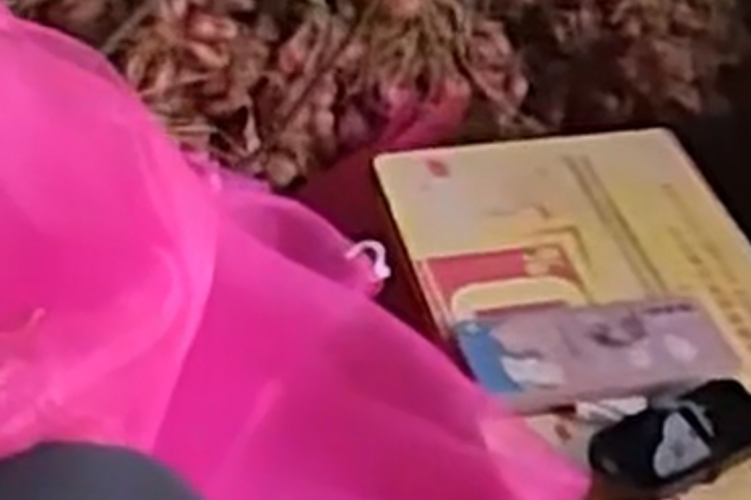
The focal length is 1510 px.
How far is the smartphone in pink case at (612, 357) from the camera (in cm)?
92.7
